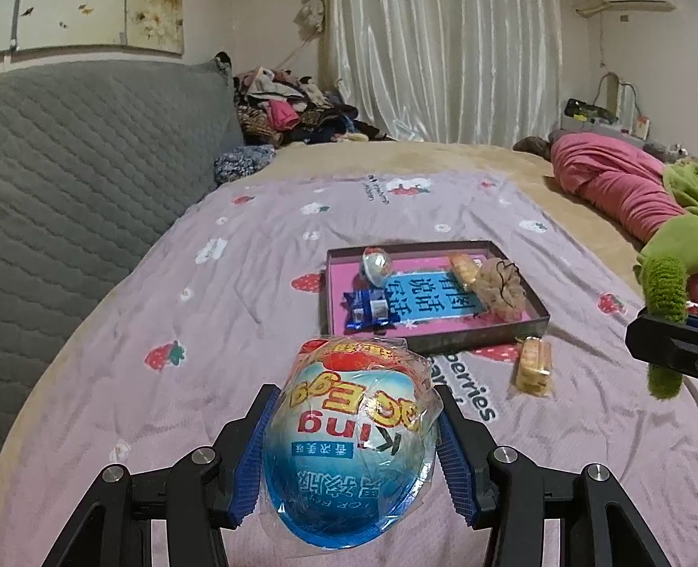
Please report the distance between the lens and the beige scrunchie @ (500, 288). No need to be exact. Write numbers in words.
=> Forty-two centimetres
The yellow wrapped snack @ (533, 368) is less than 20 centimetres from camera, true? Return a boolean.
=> False
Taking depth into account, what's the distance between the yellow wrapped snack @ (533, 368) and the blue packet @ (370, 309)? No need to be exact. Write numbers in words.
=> Twenty-two centimetres
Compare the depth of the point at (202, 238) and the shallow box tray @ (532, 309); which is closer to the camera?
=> The shallow box tray @ (532, 309)
